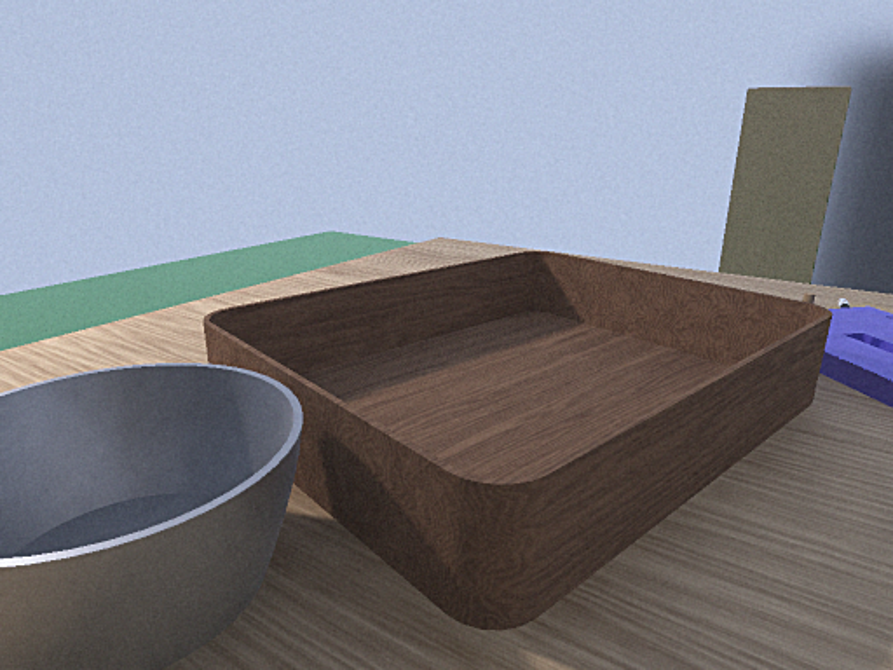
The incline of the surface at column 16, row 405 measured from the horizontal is 81 degrees.
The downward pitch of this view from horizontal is 19 degrees.
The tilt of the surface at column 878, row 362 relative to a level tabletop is 1 degree.
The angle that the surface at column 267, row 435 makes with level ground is 75 degrees.
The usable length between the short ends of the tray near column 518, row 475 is 38.7 cm.
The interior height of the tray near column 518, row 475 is 7.0 cm.
